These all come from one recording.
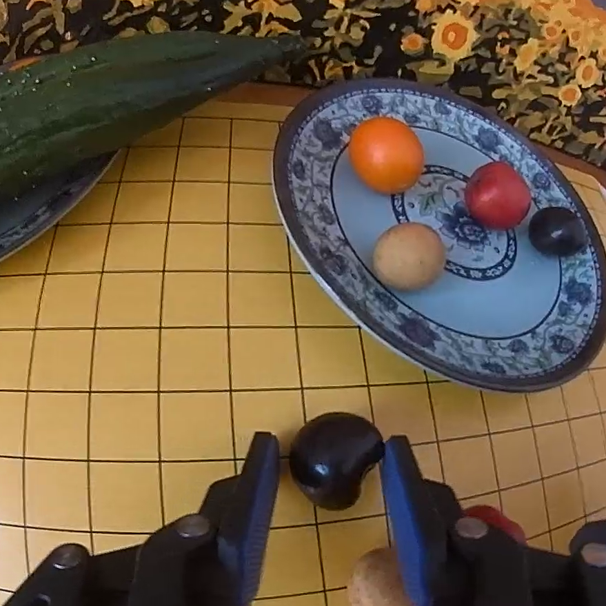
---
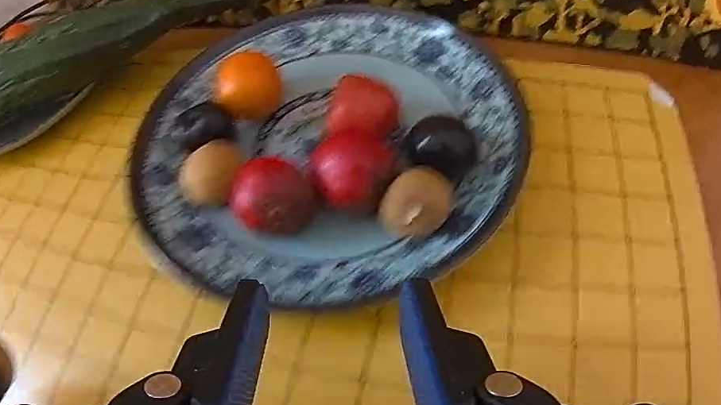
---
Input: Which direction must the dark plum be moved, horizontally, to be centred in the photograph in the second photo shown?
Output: right
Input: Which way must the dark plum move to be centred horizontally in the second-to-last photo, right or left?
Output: left
